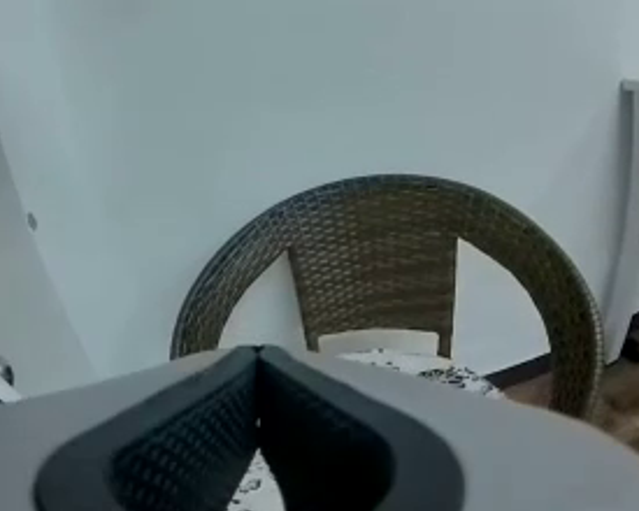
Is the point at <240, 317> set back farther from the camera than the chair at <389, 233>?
yes
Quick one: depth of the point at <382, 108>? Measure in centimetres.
around 57.8 cm
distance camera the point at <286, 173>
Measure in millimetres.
around 608 mm
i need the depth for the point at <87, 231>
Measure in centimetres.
around 55.5 cm
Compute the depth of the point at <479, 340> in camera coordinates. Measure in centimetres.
around 85.0 cm
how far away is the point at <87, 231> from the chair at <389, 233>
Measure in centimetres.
around 53.8 cm
